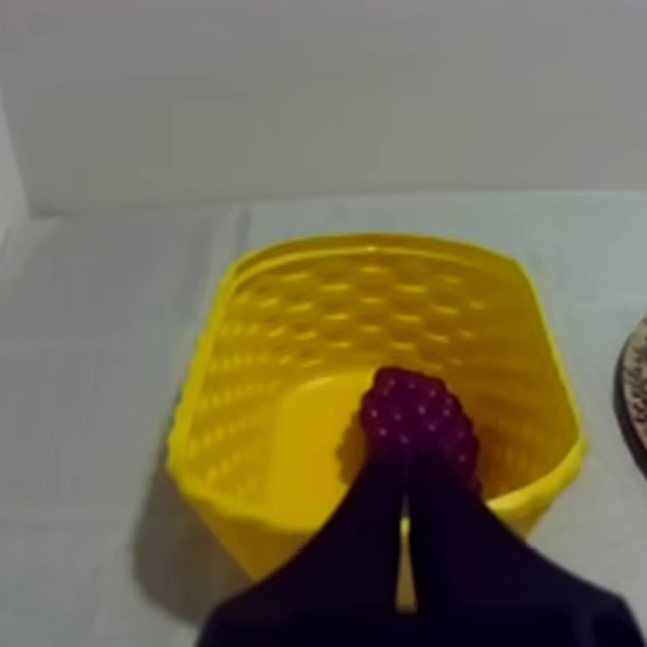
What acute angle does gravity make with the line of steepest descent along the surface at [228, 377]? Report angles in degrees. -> 13
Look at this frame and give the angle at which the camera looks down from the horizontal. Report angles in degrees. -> 38
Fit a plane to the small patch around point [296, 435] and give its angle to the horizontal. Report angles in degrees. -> 2
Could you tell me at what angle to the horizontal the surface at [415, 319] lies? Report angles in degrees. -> 81
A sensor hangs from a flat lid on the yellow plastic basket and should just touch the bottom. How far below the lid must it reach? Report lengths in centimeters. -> 11.0
